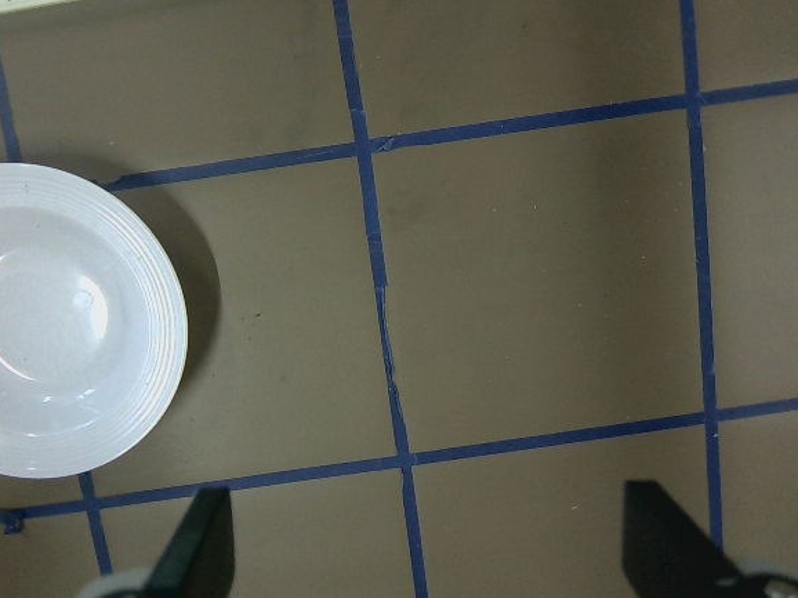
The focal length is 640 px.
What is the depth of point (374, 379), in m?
0.49
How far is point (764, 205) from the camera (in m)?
0.47
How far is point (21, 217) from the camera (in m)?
0.44
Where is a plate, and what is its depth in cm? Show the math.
Location: (58, 311)
Endpoints: (59, 170), (59, 475)
Apparent size = 475 - 170 = 305 px
Real size ≈ 21.9 cm
Distance = focal length * real size / apparent size = 640 * 21.9 / 305 = 46.0 cm
